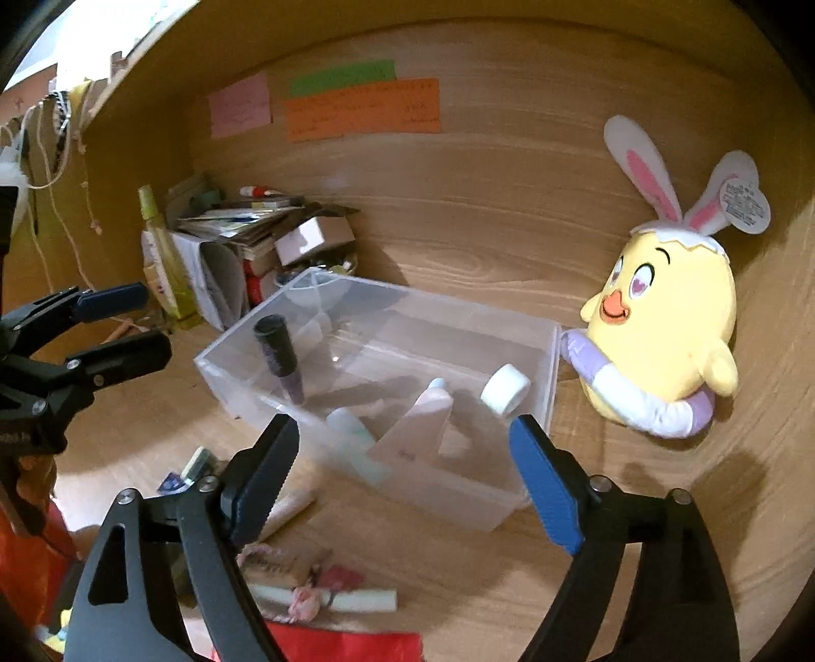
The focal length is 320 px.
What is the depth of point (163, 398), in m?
0.28
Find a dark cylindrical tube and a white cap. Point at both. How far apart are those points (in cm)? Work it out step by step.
Dark cylindrical tube: pixel (280, 356), depth ≈ 23.1 cm
White cap: pixel (506, 389), depth ≈ 24.1 cm
Offset across the image ≈ 17.9 cm
Depth offset = 24.1 - 23.1 = 1.0 cm
Straight-line distance = √(offset across the image² + depth offset²) = √(17.9² + 1.0²) = 17.9 cm
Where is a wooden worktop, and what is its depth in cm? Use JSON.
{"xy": [459, 560], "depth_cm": 16.9}
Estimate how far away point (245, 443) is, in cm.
24.7
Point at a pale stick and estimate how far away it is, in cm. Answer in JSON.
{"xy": [346, 601], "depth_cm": 13.9}
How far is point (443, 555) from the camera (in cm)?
17.3
